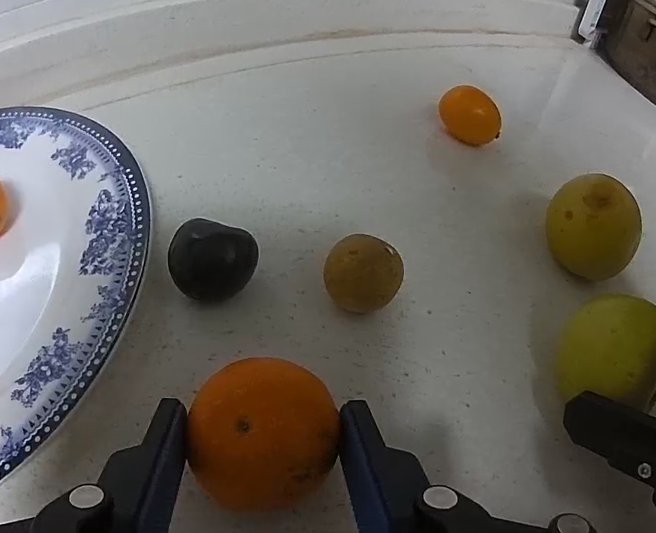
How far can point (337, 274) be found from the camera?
0.155 m

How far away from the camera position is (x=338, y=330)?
162 millimetres

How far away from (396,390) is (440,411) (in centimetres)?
1.7

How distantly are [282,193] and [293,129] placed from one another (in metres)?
0.053

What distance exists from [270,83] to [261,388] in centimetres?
21.3

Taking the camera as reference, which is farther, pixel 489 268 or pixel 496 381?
pixel 489 268

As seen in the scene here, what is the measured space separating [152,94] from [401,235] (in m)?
0.168

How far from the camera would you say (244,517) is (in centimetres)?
11.6

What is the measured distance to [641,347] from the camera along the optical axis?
0.403ft

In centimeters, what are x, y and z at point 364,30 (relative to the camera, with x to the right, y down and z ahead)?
(3.5, -19.0, 33.6)

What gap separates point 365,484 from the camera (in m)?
0.087

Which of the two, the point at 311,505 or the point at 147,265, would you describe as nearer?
the point at 311,505

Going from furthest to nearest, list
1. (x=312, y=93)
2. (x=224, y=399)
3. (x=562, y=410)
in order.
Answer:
(x=312, y=93), (x=562, y=410), (x=224, y=399)

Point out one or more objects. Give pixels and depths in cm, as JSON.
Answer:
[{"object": "yellow-green fruit", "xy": [594, 226], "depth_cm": 17.4}, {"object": "brown fruit", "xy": [363, 274], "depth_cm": 15.4}, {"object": "big orange", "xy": [261, 461], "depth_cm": 9.8}, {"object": "blue-patterned white plate", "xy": [89, 356], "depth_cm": 12.5}, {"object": "dark plum", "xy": [214, 261], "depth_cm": 14.7}]

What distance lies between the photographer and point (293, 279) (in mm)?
173

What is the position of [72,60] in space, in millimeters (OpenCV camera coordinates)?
(-150, -130, 227)

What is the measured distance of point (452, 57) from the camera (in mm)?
343

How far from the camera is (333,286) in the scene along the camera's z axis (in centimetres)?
15.7
